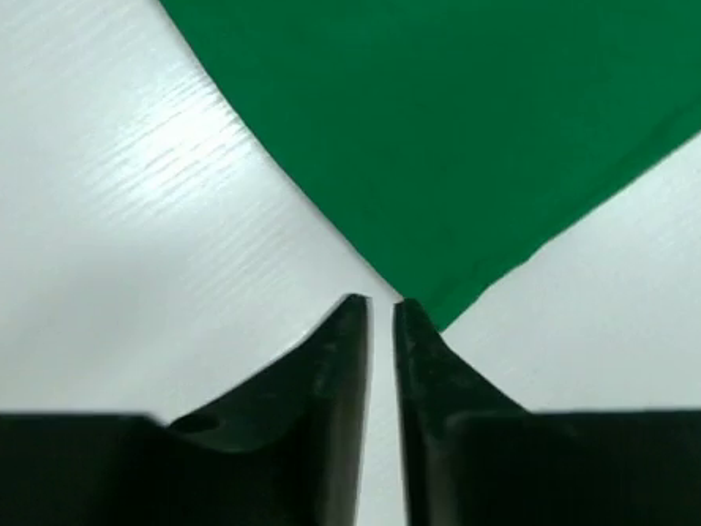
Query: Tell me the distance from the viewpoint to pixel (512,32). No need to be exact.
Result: about 24 cm
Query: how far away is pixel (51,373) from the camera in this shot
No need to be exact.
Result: about 27 cm
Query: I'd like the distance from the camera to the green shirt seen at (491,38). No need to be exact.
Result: about 24 cm
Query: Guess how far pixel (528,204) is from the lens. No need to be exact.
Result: about 26 cm
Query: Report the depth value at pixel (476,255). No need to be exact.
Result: about 27 cm
